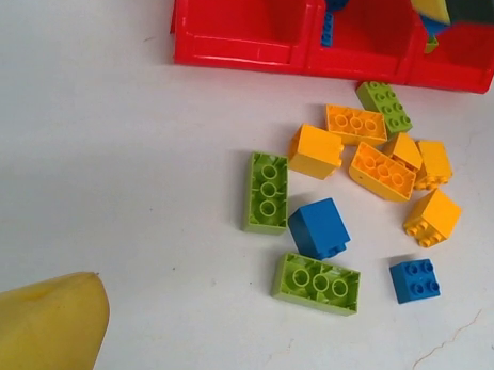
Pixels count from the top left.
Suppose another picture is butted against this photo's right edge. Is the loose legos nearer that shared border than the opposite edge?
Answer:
yes
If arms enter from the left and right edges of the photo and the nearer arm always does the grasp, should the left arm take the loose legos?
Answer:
no
